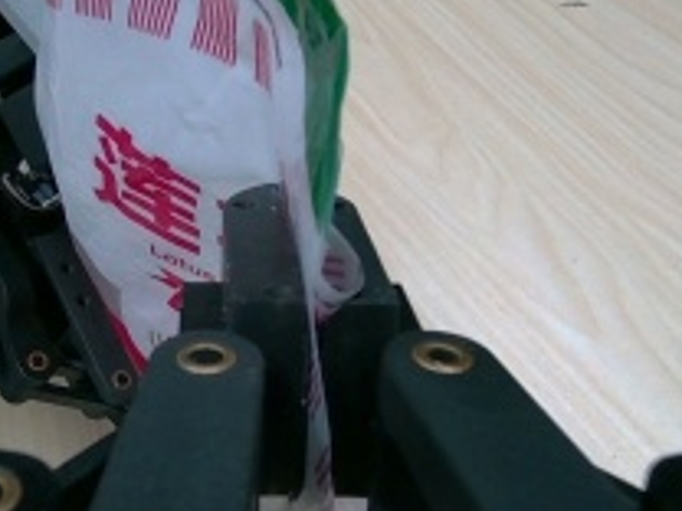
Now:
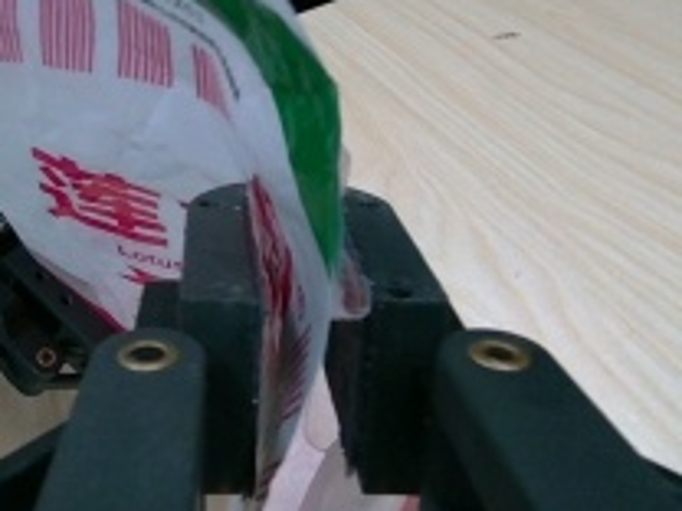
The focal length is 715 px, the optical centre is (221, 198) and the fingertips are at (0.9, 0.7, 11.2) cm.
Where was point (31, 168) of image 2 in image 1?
[91, 138]
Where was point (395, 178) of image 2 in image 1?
[448, 148]
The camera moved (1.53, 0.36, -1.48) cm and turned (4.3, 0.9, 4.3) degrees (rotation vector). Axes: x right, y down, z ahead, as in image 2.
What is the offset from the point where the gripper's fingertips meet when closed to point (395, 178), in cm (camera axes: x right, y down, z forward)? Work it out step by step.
Match in image 1: (448, 148)
Lens distortion: small
Without the rotation = (448, 148) rotated by (-4.3, -0.9, -4.3) degrees = (433, 185)
Disparity in x = 433 − 395 = 38 px
Pixels from centre = 433 − 221 = 212 px
Depth = (focal length × move right − pixels from centre × move ahead) / disparity = (715 × 1.53 − 212 × (-1.48)) / 38 = (1093.95 − (-313.76)) / 38 = 1407.71 / 38 = 37.0 cm
Right of the camera = (x − centre x) × depth / focal length = (395 − 221) × 37.0 / 715 = 9.0 cm
Down from the camera = (y − centre y) × depth / focal length = (178 − 198) × 37.0 / 715 = -1.0 cm
From the fingertips = (right, down, depth) − fingertips = (9.0, -1.0, 37.0) − (0.9, 0.7, 11.2) = (8.1, -1.7, 25.8) cm
Is that point where the fingertips would close? no
